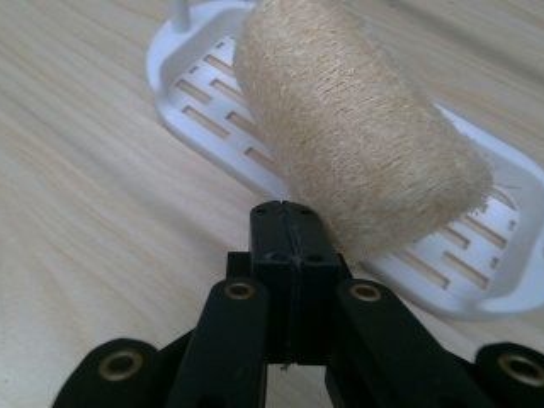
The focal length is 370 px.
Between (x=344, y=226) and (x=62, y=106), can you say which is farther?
(x=62, y=106)

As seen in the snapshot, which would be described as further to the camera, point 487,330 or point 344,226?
point 487,330

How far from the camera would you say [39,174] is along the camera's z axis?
130 millimetres

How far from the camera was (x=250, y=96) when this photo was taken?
0.397 ft

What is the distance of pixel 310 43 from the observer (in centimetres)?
10.6

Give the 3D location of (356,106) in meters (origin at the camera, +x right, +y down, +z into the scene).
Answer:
(0.023, -0.026, 0.102)

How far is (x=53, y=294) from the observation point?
0.115 m

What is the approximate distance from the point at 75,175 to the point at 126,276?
0.044 m

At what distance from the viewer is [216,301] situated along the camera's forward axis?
66 millimetres

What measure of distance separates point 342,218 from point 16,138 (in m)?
0.127

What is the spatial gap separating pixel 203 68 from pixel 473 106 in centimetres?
12.0

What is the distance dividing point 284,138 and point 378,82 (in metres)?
0.030

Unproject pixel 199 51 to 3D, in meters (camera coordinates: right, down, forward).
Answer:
(-0.031, -0.065, 0.155)

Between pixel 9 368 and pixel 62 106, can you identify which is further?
pixel 62 106

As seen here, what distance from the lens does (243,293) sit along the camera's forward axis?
0.070m

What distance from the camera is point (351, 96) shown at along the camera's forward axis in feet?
0.336

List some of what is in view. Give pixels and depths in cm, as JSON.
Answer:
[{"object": "tan loofah roll", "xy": [359, 138], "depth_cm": 10.1}, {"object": "small rack", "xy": [201, 111], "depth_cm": 14.8}]

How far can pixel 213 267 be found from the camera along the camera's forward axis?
125 mm
